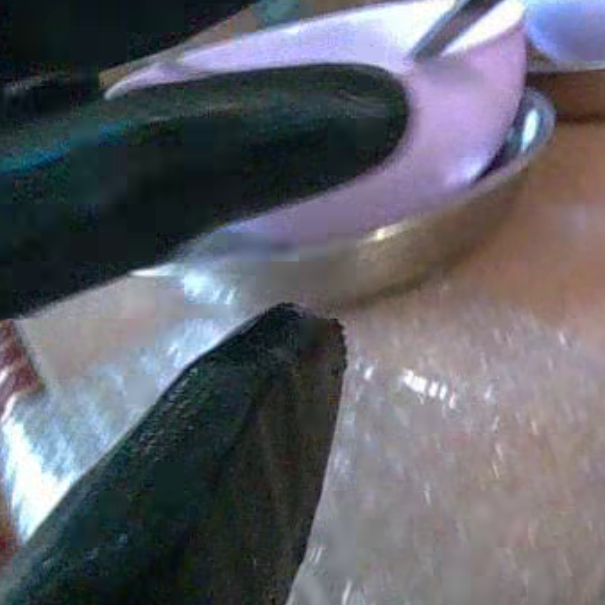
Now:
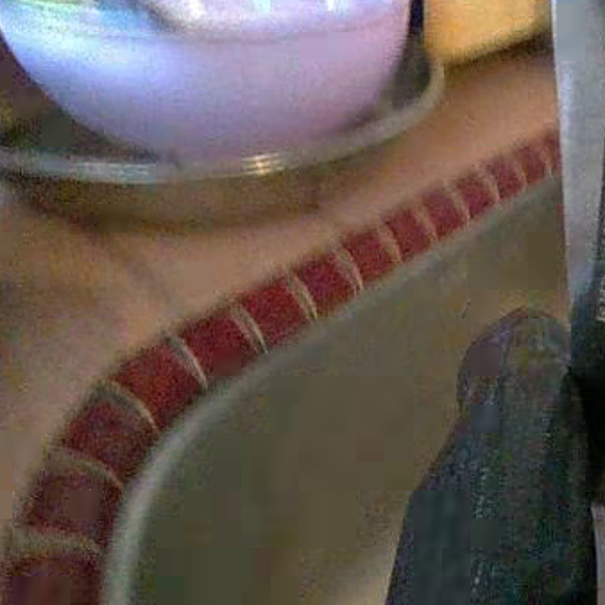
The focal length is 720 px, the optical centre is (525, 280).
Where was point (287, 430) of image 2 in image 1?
out of view
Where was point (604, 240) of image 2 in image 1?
moved
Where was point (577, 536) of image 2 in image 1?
on the gripper
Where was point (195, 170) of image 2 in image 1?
out of view
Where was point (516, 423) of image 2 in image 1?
on the gripper
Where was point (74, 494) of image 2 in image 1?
out of view
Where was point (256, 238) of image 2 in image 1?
out of view
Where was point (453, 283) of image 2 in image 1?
out of view
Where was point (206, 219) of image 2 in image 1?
out of view
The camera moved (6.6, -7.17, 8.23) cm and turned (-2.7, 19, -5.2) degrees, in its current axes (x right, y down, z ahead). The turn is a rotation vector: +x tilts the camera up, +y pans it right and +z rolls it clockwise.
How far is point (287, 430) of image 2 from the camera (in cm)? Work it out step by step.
Same point in image 1: out of view, so can't triangulate
Depth ≈ 21.9 cm
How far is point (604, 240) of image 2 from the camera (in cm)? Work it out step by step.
Same point in image 1: it moved, so can't triangulate
Depth ≈ 6.7 cm
